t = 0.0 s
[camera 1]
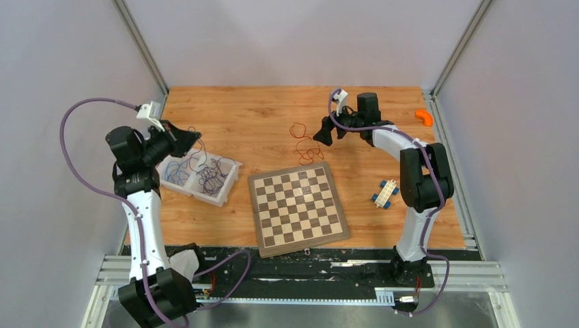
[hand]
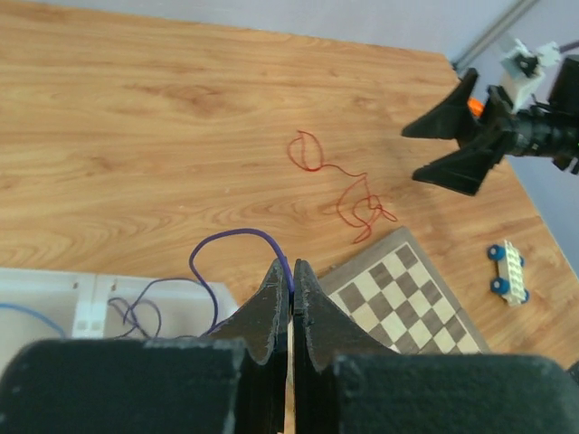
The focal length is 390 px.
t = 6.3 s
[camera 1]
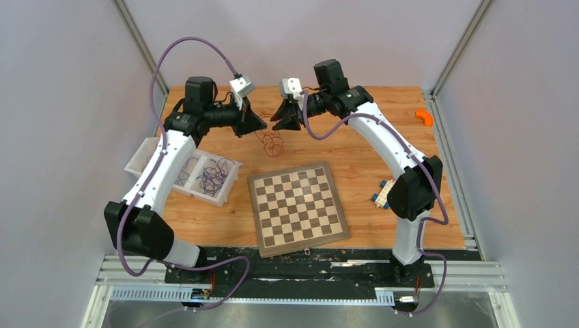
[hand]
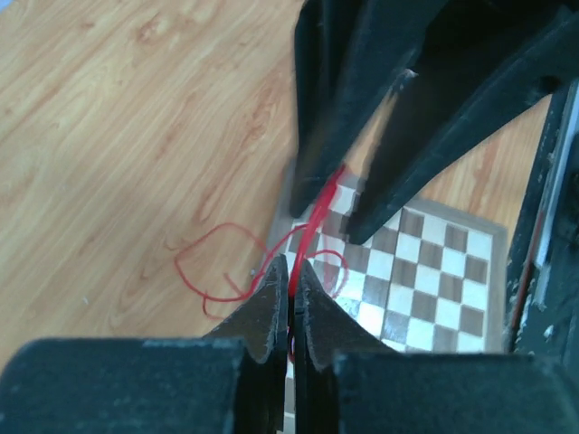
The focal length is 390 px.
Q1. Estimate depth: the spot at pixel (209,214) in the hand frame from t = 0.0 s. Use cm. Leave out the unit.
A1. 47.2

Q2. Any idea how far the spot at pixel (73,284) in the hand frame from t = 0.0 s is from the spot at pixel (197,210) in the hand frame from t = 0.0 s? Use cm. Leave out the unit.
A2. 16.6

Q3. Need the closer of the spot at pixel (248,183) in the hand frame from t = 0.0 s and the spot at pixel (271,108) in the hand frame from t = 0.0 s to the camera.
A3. spot at pixel (248,183) in the hand frame from t = 0.0 s

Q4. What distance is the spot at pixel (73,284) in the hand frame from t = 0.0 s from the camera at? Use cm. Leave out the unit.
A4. 33.3

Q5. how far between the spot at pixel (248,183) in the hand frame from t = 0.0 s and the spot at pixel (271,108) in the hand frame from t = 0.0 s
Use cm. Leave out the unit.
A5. 15.0

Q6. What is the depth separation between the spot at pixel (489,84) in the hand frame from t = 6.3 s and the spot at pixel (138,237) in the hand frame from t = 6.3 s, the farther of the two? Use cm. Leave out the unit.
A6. 31.1

